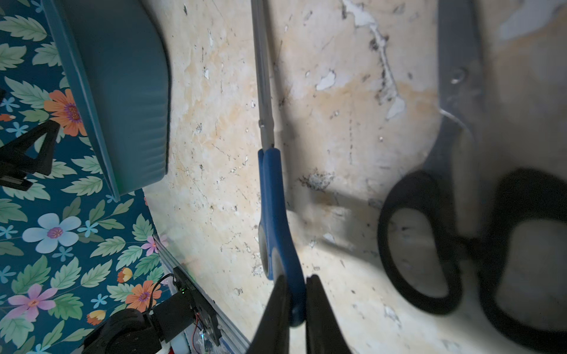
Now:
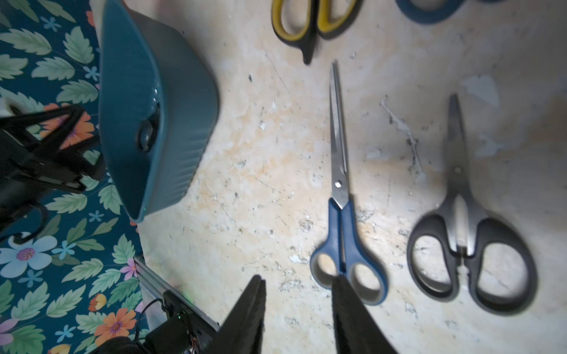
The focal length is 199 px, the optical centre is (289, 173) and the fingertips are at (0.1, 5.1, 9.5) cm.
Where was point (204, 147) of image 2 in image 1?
[167, 115]
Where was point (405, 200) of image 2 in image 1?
[375, 152]
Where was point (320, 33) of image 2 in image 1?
out of view
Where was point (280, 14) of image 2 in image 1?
out of view
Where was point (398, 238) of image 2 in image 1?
[369, 212]
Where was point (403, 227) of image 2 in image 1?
[374, 195]
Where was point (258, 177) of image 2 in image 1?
[214, 143]
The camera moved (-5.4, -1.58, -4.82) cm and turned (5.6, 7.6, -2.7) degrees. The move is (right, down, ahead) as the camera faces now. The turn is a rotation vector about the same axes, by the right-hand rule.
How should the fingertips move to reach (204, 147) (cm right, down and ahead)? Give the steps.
Same point in image 1: (167, 115)
Lens distortion: small
Without the rotation = (167, 115) rotated by (-5.6, -7.6, 2.7) degrees = (134, 124)
Shift in x = 134 − 204 = -70 px
Pixels from centre = 134 − 289 = -155 px
Depth = (focal length × move right − pixels from centre × move ahead) ÷ shift = (199 × (-5.4) − (-155) × (-4.82)) ÷ (-70) = (-1074.6 − 747.1) ÷ (-70) = -1821.7 ÷ (-70) = 26.0 cm
Right of the camera ≈ -11.2 cm
Down from the camera ≈ -3.2 cm
From the fingertips = (right, down, depth) − fingertips = (-11.2, -3.2, 26.0) − (0.1, 5.1, 9.5) = (-11.3, -8.3, 16.5) cm
Would the fingertips close on that exact spot? no
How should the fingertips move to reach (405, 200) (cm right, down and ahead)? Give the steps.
Same point in image 1: (375, 152)
Lens distortion: small
Without the rotation = (375, 152) rotated by (-5.6, -7.6, 2.7) degrees = (345, 175)
Shift in x = 345 − 405 = -60 px
Pixels from centre = 345 − 289 = 56 px
Depth = (focal length × move right − pixels from centre × move ahead) ÷ shift = (199 × (-5.4) − 56 × (-4.82)) ÷ (-60) = (-1074.6 − (-269.92)) ÷ (-60) = -804.68 ÷ (-60) = 13.4 cm
Right of the camera = (x − centre x) × depth ÷ focal length = (405 − 289) × 13.4 ÷ 199 = 7.8 cm
Down from the camera = (y − centre y) × depth ÷ focal length = (200 − 173) × 13.4 ÷ 199 = 1.8 cm
From the fingertips = (right, down, depth) − fingertips = (7.8, 1.8, 13.4) − (0.1, 5.1, 9.5) = (7.7, -3.3, 3.9) cm
Would the fingertips close on that exact spot? no
